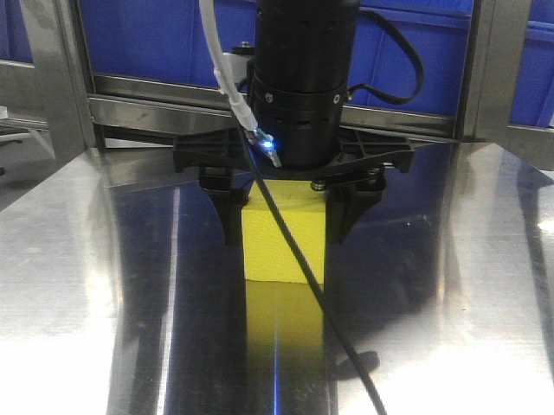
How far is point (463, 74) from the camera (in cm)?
65.6
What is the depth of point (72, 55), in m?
0.611
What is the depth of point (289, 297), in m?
0.326
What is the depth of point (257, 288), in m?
0.325
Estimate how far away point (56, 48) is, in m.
0.600
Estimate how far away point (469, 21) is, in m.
0.630
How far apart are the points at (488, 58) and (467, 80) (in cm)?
4.9
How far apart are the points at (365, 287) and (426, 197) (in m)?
0.505
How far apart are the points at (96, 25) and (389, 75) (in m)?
0.484
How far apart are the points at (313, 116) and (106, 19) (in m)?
0.585
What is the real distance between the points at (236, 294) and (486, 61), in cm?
51.0
